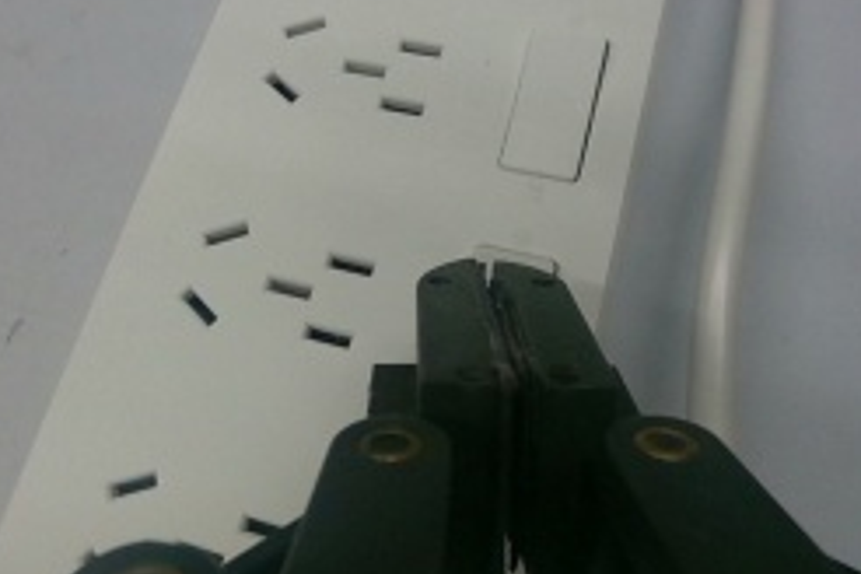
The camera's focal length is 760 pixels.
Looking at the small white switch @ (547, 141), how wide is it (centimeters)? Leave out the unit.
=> 1.4
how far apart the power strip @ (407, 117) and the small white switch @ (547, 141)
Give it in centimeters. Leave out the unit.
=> 2.5
